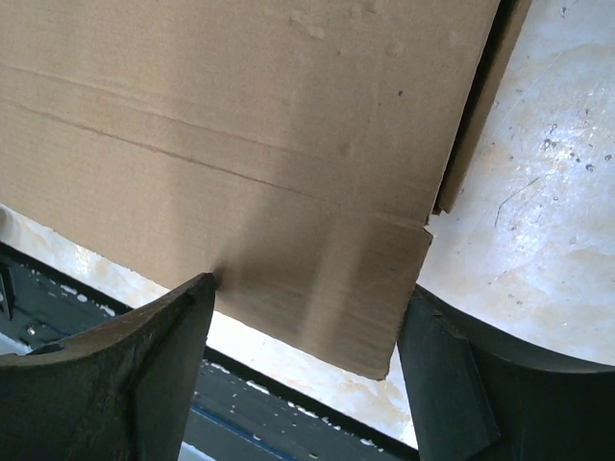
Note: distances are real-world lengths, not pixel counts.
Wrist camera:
dist the point at (497, 383) to the point at (183, 64): 5.2 in
farther object (the point at (485, 312) | the point at (393, 29)): the point at (485, 312)
camera depth of the point at (497, 383): 2.6 in
